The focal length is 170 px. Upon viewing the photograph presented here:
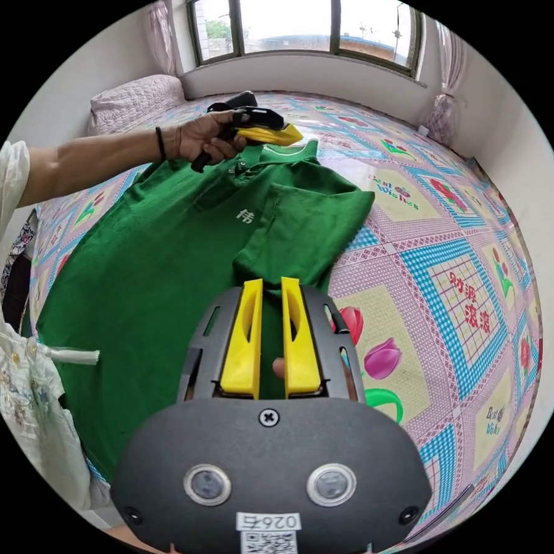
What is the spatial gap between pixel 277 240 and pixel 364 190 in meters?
0.22

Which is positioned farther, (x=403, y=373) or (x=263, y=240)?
(x=263, y=240)

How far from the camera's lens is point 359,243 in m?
0.24

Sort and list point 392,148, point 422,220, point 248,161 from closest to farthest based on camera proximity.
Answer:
point 422,220
point 248,161
point 392,148

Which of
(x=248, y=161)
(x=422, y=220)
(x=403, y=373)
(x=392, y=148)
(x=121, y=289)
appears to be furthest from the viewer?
(x=392, y=148)

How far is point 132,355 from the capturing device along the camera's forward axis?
16.6 cm

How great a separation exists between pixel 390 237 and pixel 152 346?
0.38m

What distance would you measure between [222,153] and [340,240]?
8.97 inches

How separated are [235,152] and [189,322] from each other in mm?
262

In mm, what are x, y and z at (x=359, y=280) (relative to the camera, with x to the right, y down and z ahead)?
(107, 4, 209)

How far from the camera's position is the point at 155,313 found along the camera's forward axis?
0.19 metres

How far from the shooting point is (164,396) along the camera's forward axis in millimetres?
147

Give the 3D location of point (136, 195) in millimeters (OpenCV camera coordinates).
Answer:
(-340, -202, 313)

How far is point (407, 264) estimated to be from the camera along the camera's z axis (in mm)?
218

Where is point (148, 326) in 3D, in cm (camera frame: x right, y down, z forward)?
(-17.1, 6.3, 18.6)

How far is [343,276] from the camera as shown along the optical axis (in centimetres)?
21.2

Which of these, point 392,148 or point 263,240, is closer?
point 263,240

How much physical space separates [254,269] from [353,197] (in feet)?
0.68

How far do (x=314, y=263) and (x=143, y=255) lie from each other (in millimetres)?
270

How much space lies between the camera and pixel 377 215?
264 mm

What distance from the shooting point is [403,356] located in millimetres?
161

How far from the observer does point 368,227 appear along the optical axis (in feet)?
0.82

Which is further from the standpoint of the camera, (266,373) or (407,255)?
(407,255)
